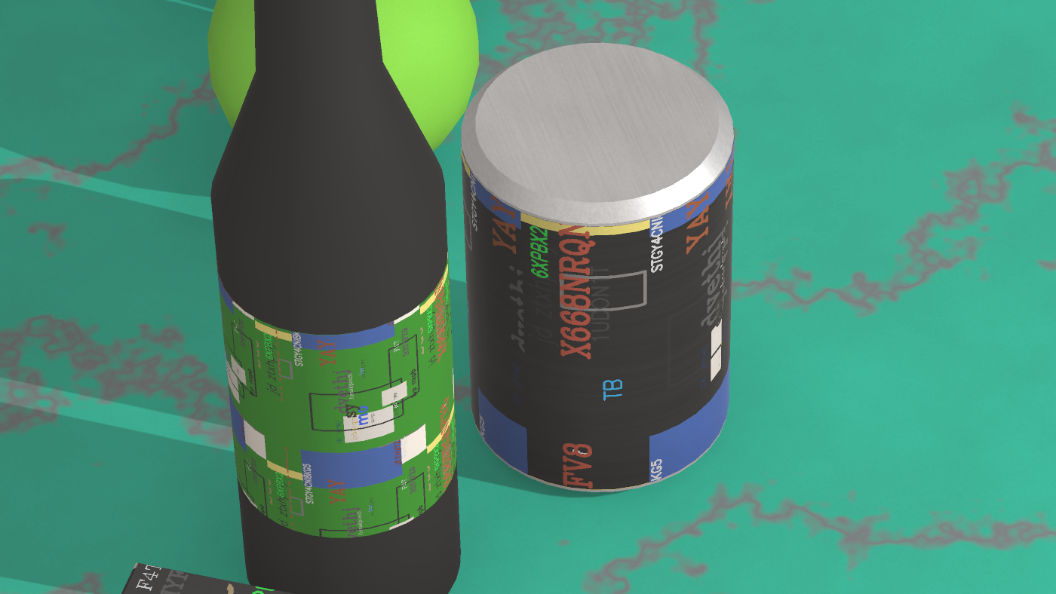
<question>Report the point-to-point distance between the can at column 598, row 264 and the spot at column 590, row 306. In millimetres, please. Roughly is fine.</question>
<answer>~15 millimetres</answer>
<question>In this image, is the can at column 598, row 264 over 2500 millimetres away from the camera? (Y/N)</question>
<answer>N</answer>
<question>How far would I have to move to get from the spot at column 985, row 516 to the spot at column 1001, row 138 in a straight line? In millimetres, please. Roughly is fine.</question>
<answer>~162 millimetres</answer>
